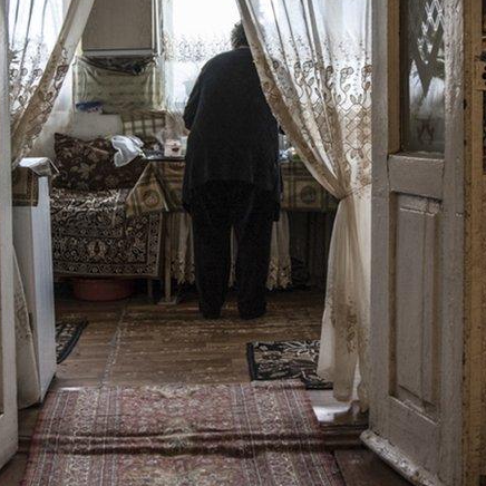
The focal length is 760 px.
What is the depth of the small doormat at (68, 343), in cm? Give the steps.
Opposite edges: (80, 319), (57, 363)
Physical size ~ 27.4 cm
Apparent size = sqrt((80 - 57)**2 + (363 - 319)**2) = 50 px
Depth = focal length * physical size / apparent size = 760 * 27.4 / 50 = 416.5 cm
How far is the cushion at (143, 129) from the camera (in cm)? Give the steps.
Opposite edges: (122, 126), (165, 126)
Physical size ~ 32.0 cm
Apparent size = 165 - 122 = 43 px
Depth = focal length * physical size / apparent size = 760 * 32.0 / 43 = 565.6 cm
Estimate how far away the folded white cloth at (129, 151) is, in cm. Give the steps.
Opposite edges: (112, 145), (143, 145)
Physical size ~ 21.6 cm
Apparent size = 143 - 112 = 31 px
Depth = focal length * physical size / apparent size = 760 * 21.6 / 31 = 529.5 cm
